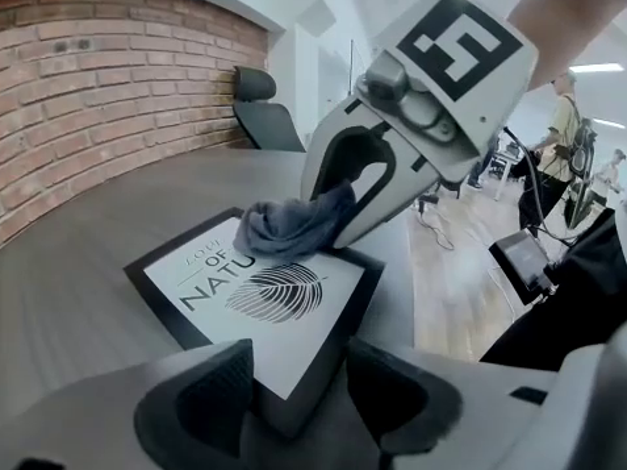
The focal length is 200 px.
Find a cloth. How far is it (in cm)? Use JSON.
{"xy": [287, 227], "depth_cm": 14.4}
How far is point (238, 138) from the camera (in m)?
1.005
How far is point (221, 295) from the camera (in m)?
0.149
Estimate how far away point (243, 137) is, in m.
1.041
